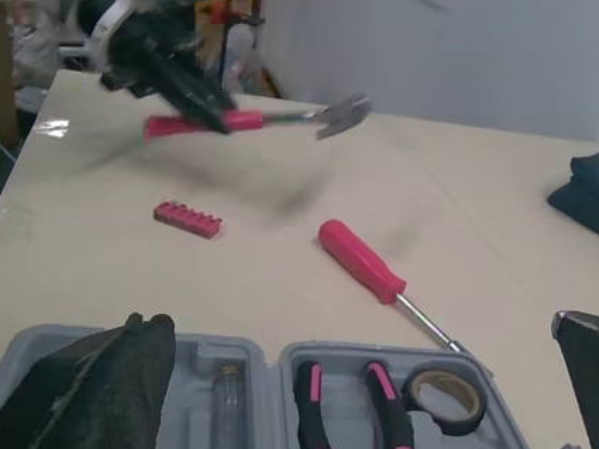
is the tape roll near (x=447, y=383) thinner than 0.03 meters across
no
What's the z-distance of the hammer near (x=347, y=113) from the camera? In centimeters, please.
About 43.6 centimeters from the camera.
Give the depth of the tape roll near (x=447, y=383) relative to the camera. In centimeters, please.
Somewhere near 30.9 centimeters.
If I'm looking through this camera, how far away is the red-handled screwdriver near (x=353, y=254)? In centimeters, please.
Around 40.2 centimeters.
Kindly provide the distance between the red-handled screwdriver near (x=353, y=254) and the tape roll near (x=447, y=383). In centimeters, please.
Approximately 12.9 centimeters.
